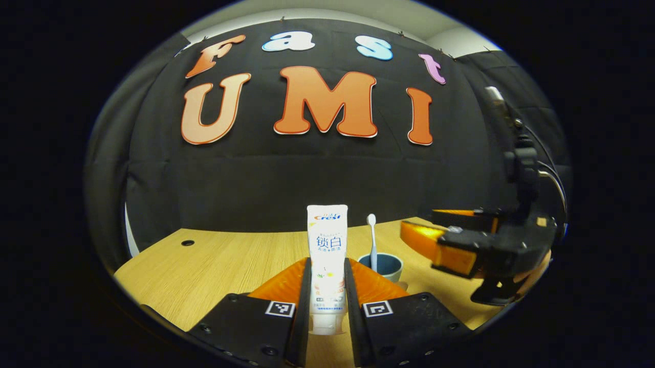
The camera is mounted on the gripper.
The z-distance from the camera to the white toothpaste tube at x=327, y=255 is 12.5 cm.
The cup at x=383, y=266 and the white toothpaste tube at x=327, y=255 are 19.3 cm apart.
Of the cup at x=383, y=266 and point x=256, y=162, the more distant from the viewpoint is point x=256, y=162.
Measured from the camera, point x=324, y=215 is 13.7 cm away.
